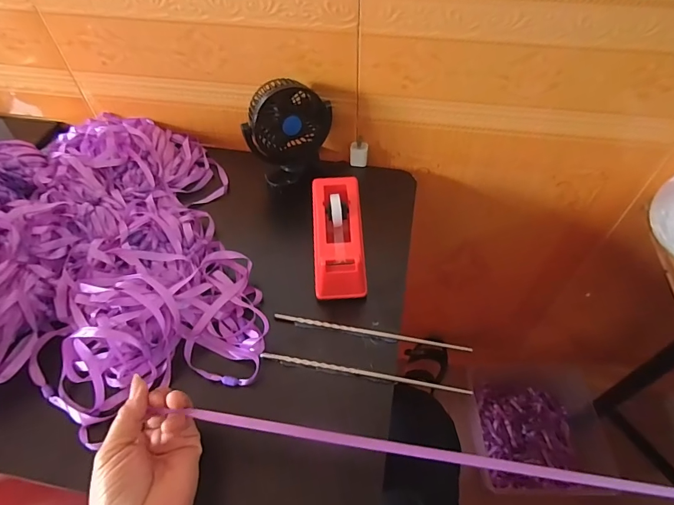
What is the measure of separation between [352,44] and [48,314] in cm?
49.2

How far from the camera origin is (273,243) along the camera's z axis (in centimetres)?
57.2

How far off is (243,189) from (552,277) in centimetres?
65.8

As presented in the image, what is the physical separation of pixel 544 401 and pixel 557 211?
0.661 meters

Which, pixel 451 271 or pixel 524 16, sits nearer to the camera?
pixel 524 16

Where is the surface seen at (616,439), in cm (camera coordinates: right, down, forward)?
(67.3, 45.1, 94.2)

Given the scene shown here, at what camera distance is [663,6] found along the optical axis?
433mm

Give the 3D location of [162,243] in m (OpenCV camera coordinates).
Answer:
(-0.215, -0.011, 0.503)

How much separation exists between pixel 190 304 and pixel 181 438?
0.472 feet

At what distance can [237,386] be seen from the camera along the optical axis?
0.421 meters

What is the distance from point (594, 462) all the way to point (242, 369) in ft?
3.316

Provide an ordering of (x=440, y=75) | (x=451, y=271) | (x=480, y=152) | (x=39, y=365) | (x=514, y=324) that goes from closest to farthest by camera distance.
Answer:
(x=39, y=365) < (x=440, y=75) < (x=480, y=152) < (x=451, y=271) < (x=514, y=324)

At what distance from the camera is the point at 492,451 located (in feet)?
3.280

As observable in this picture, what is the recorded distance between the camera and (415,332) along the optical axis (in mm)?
958

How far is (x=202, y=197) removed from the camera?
61.7cm

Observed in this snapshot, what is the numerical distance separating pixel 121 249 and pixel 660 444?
1451mm

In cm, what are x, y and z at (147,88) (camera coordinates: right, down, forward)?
(-30.0, -26.1, 64.6)

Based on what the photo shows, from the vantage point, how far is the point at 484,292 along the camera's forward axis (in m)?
0.898

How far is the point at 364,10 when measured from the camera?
49.5 centimetres

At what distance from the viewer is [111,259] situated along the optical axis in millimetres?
466

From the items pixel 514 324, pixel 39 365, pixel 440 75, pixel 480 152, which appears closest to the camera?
pixel 39 365

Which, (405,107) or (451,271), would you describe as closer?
(405,107)

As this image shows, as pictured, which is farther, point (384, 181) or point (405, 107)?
point (384, 181)
